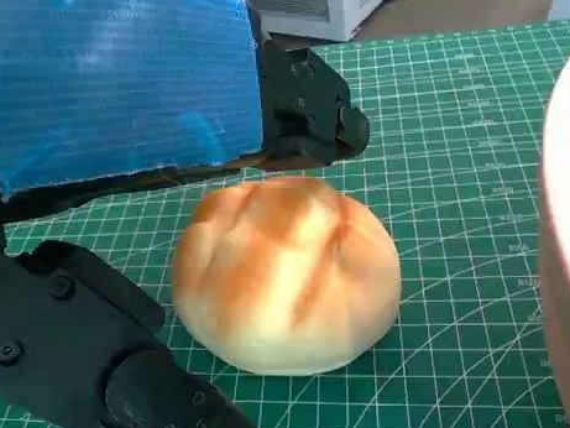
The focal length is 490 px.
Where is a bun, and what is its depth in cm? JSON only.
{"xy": [285, 271], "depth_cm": 14.5}
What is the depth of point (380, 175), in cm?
22.1
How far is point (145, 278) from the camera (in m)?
0.207
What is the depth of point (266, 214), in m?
0.158
